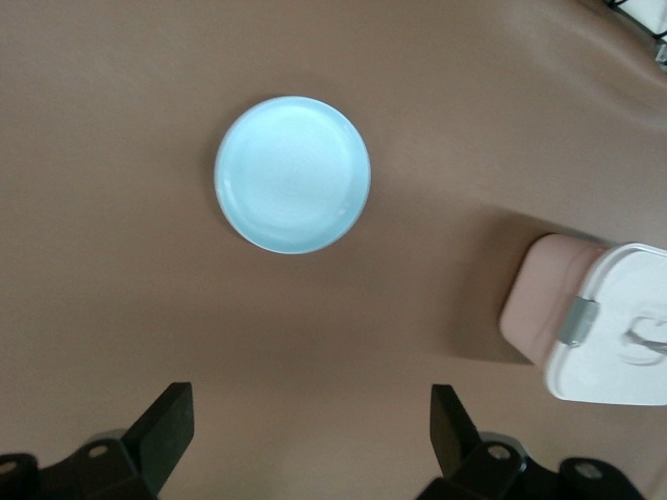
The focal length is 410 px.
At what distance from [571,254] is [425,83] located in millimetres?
312

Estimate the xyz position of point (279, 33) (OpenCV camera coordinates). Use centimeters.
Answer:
(-6.3, -24.3, 44.3)

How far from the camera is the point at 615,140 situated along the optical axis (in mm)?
644

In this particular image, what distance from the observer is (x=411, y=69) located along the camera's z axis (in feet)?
1.647

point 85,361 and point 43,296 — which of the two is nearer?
point 43,296

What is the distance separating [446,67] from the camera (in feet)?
1.692

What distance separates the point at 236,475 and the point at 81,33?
60.1 centimetres

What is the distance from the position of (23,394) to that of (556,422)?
91.3 cm

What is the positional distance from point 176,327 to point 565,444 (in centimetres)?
84.2

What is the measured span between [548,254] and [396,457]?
0.430 m

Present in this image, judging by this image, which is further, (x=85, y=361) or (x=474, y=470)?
(x=85, y=361)

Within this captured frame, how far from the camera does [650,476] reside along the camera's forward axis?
102.8 centimetres

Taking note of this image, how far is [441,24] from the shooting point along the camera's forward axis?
0.496 meters

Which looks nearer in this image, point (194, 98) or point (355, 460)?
point (194, 98)

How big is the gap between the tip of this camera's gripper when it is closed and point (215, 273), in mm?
369

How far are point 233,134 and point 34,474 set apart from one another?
1.295 feet

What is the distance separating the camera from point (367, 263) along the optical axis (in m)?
0.569

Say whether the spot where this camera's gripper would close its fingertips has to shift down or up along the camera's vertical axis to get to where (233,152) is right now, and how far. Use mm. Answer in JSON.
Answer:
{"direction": "up", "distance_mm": 178}

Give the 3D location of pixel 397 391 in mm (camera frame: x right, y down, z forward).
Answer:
(100, 224, 662)

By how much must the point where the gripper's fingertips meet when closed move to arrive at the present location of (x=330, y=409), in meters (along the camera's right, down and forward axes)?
(0.001, 0.180, 0.465)

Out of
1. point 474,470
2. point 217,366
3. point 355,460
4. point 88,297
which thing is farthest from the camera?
point 355,460

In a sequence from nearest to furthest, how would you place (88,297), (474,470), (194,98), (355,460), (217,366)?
(474,470) → (194,98) → (88,297) → (217,366) → (355,460)

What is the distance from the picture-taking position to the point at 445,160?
0.557m

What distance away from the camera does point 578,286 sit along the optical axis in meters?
0.533

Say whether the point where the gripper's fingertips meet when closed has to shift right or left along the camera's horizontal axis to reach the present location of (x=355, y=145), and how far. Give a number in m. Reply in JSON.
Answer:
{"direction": "right", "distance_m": 0.034}

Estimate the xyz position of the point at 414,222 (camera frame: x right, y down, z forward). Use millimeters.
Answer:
(109, -45, 572)

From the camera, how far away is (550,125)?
59.5cm
